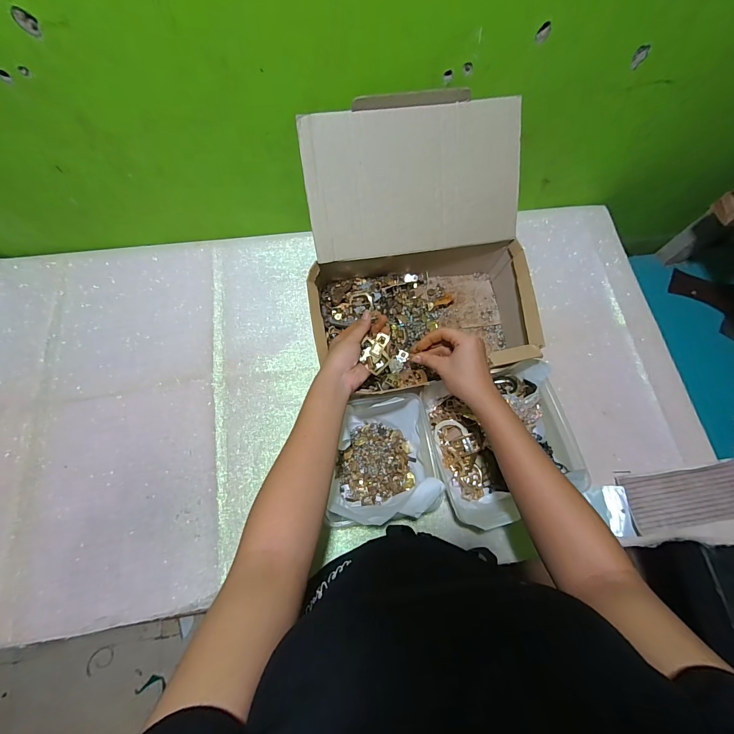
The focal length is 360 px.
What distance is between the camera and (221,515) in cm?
52.7

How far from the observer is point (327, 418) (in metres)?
0.423

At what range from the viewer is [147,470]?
547 millimetres

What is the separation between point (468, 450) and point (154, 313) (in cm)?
57.4

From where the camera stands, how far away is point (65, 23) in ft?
1.205

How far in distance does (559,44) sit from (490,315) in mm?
370

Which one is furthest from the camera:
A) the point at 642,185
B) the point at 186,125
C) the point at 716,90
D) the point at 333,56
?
the point at 642,185

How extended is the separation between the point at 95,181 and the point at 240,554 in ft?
1.916

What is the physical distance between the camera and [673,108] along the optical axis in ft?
1.864

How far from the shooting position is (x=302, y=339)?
0.620 m

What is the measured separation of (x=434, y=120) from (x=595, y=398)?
50.1 centimetres

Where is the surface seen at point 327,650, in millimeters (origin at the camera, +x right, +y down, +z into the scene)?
(-28, 201, 260)

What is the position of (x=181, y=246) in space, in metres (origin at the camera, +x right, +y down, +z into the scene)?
(-0.350, -0.228, 0.674)

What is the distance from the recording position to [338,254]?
53.7 centimetres

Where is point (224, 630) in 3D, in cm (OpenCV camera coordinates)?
(-9.8, 18.2, 25.2)

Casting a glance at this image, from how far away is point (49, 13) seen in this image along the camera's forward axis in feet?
1.177

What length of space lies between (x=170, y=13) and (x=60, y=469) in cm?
60.6

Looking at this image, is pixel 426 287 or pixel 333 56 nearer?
pixel 333 56

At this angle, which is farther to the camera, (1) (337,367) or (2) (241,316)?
(2) (241,316)

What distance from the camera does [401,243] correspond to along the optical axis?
0.543m

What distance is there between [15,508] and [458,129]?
83.5 cm

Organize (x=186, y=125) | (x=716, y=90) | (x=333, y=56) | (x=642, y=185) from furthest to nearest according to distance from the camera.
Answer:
(x=642, y=185)
(x=716, y=90)
(x=186, y=125)
(x=333, y=56)

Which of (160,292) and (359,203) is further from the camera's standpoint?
(160,292)
